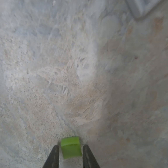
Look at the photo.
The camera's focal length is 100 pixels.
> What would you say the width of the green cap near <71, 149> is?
Around 1.8 cm across.
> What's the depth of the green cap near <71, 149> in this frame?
Somewhere near 9.2 cm.
